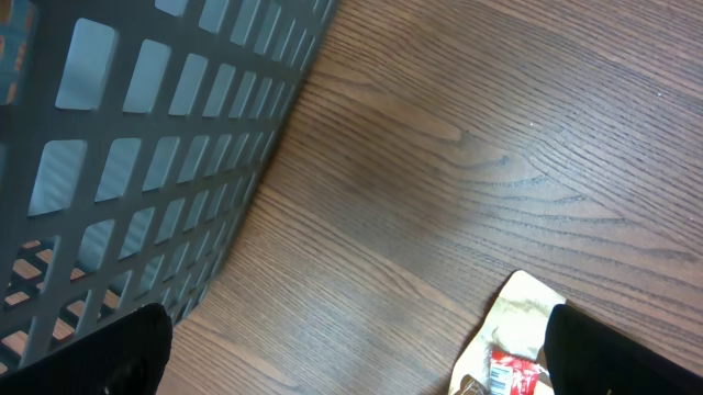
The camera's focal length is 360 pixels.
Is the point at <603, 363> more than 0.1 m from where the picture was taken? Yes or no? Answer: no
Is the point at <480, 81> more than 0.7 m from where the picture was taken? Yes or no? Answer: no
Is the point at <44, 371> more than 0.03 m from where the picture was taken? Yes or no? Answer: yes
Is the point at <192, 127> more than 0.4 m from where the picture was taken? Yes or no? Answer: no
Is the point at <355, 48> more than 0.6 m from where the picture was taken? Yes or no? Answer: no
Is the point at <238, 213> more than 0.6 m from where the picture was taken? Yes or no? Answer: no
